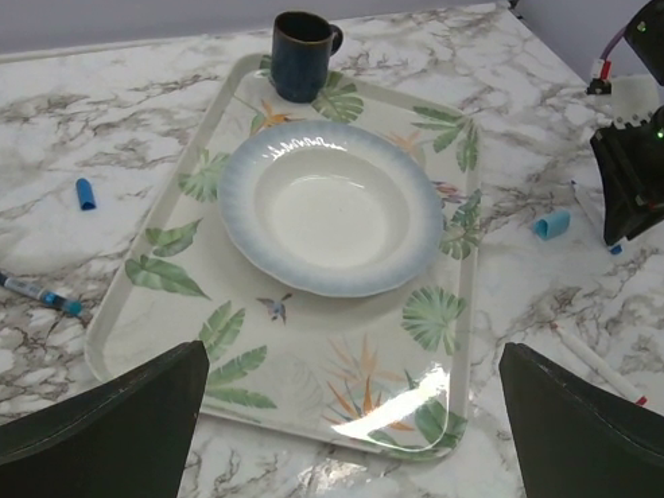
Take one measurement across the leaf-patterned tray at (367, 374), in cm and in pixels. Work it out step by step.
Actual size ≈ 30.7 cm
Opposite edges: (150, 213), (472, 291)
Size in pixels = sqrt((472 - 150)^2 + (291 - 213)^2) = 331 px
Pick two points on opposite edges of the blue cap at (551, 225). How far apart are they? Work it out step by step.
Actual size ≈ 4.4 cm
Opposite edges: (535, 233), (570, 217)
Size in pixels = sqrt((570 - 535)^2 + (233 - 217)^2) = 38 px
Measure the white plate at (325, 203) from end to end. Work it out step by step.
Actual size ≈ 20.4 cm
Opposite edges: (220, 181), (439, 236)
Size in pixels = sqrt((439 - 220)^2 + (236 - 181)^2) = 226 px
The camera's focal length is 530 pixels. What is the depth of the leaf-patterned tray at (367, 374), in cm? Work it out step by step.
Depth = focal length * actual size / size in pixels = 530 * 30.7 / 331 = 49.2 cm
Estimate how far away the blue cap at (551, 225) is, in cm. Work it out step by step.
Depth = focal length * actual size / size in pixels = 530 * 4.4 / 38 = 61.4 cm
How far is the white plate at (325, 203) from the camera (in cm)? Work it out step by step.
Depth = focal length * actual size / size in pixels = 530 * 20.4 / 226 = 47.8 cm
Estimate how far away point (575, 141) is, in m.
0.708
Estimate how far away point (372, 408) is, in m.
0.432
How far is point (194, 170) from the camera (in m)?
0.525
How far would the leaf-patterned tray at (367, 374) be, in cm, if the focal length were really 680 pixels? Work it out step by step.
Depth = focal length * actual size / size in pixels = 680 * 30.7 / 331 = 63.1 cm
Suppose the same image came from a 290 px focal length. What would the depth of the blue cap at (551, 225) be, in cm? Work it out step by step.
Depth = focal length * actual size / size in pixels = 290 * 4.4 / 38 = 33.6 cm
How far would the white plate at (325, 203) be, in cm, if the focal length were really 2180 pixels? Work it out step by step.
Depth = focal length * actual size / size in pixels = 2180 * 20.4 / 226 = 196.8 cm
